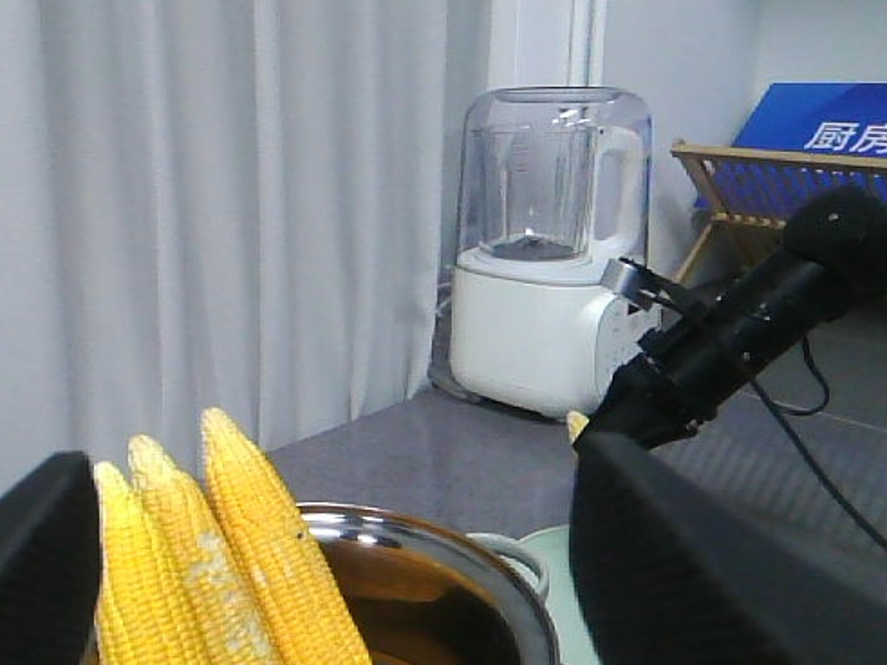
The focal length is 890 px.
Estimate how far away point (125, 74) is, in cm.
76.6
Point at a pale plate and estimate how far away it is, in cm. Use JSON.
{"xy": [573, 646], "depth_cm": 62.2}
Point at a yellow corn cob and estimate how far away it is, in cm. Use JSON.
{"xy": [327, 664], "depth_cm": 47.5}
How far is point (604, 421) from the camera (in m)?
0.646
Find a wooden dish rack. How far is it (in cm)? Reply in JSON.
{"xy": [754, 188], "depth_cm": 131.8}
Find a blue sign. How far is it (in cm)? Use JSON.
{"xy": [821, 118], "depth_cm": 144.9}
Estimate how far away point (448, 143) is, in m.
1.047
